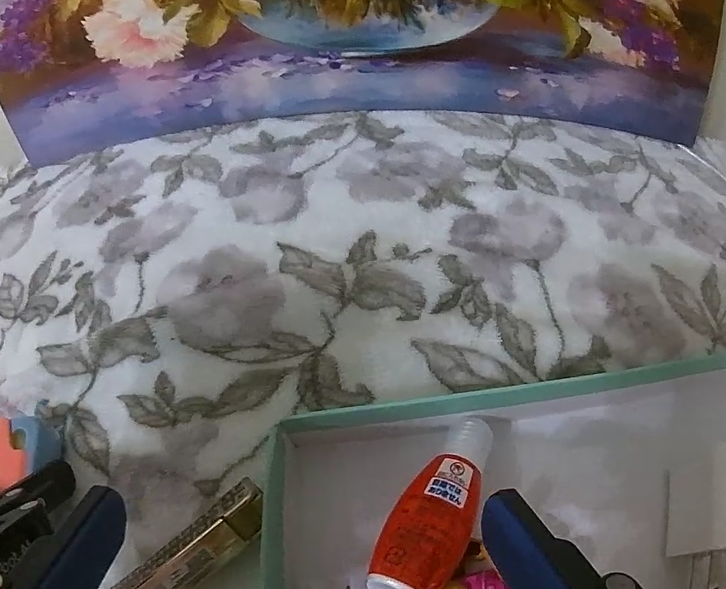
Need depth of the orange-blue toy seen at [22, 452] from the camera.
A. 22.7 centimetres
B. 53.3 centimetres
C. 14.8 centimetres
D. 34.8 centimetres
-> C.
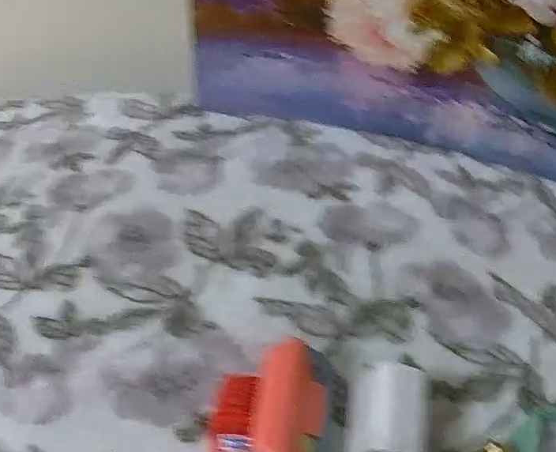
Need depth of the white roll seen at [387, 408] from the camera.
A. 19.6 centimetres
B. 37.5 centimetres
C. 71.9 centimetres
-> A.
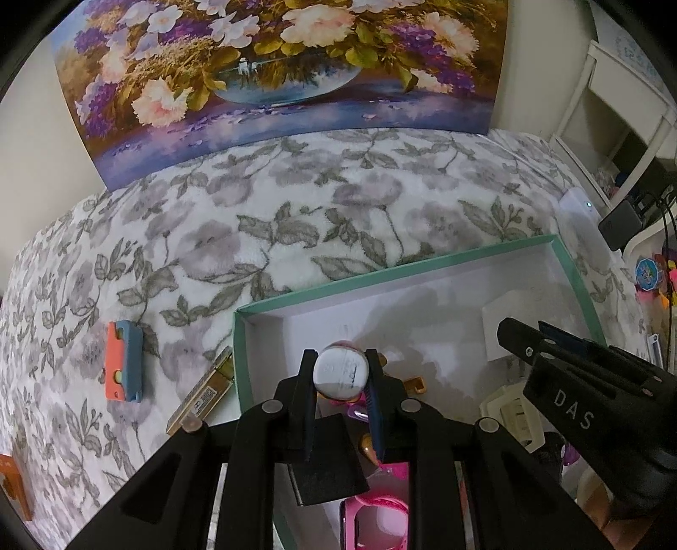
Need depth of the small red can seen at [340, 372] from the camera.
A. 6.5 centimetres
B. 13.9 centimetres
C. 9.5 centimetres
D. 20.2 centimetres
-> C.
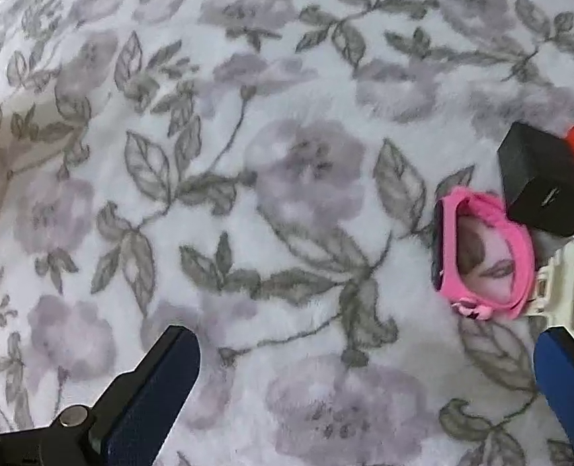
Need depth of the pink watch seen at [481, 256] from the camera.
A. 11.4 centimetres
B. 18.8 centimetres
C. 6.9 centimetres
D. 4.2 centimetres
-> B.
